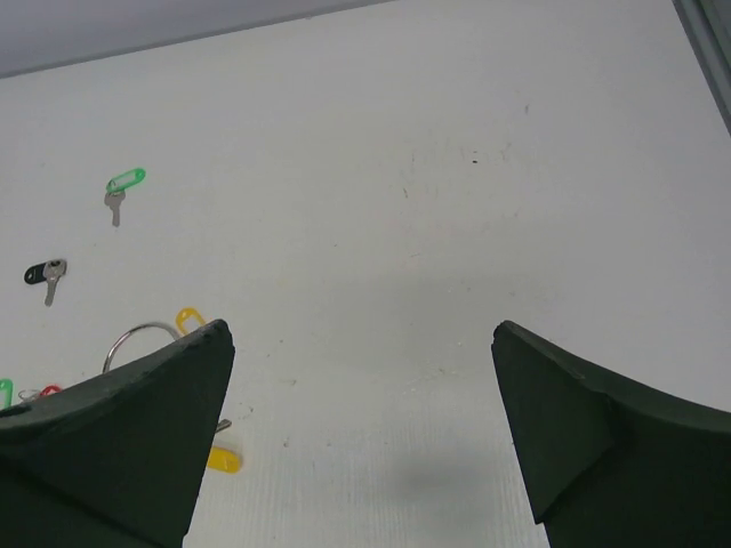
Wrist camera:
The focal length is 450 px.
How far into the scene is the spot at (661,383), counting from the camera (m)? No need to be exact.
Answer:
approximately 0.33 meters
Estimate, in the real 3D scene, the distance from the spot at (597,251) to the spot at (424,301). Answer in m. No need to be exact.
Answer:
approximately 0.15 meters
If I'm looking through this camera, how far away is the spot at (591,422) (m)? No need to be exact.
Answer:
approximately 0.09 meters
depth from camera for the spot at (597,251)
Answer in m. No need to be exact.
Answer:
approximately 0.38 meters
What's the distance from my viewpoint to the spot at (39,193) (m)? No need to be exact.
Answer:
approximately 0.54 meters
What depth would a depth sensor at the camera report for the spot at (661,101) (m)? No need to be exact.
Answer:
approximately 0.42 meters
